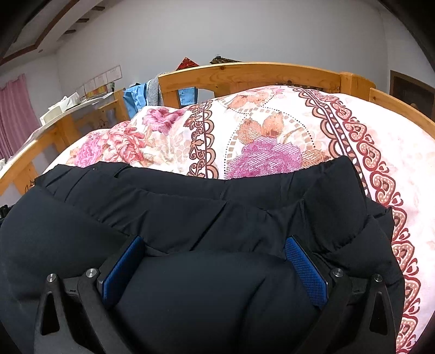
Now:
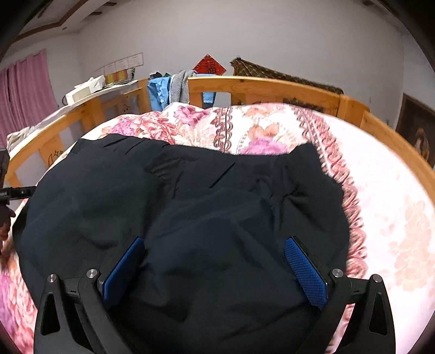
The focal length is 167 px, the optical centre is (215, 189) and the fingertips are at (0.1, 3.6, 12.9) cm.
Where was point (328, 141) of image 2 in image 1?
[357, 133]
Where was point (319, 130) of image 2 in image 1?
[340, 118]
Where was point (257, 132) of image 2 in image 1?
[251, 132]
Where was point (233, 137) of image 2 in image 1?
[216, 142]
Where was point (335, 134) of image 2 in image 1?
[361, 121]
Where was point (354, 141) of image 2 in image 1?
[388, 126]
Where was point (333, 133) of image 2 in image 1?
[359, 119]
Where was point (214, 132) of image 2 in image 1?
[189, 137]
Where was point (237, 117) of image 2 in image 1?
[218, 112]
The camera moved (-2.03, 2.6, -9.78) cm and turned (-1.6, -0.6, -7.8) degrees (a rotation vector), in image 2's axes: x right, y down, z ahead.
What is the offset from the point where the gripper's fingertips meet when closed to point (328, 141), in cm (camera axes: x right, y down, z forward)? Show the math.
Same point in image 1: (357, 133)
Lens distortion: too large to triangulate
Estimated depth ≈ 20.6 cm
Right of the camera ≈ 17.3 cm
Down from the camera ≈ -7.3 cm
From the fingertips = (right, down, depth) - fingertips = (17.3, -7.3, 20.6) - (0.1, 3.6, 12.9) = (17.2, -10.9, 7.7) cm
Between the fingers? no
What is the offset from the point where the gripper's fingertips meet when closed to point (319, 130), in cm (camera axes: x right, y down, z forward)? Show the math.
Same point in image 1: (340, 118)
Lens distortion: too large to triangulate
Estimated depth ≈ 22.1 cm
Right of the camera ≈ 16.9 cm
Down from the camera ≈ -9.5 cm
From the fingertips = (right, down, depth) - fingertips = (16.9, -9.5, 22.1) - (0.1, 3.6, 12.9) = (16.8, -13.1, 9.2) cm
Between the fingers? no
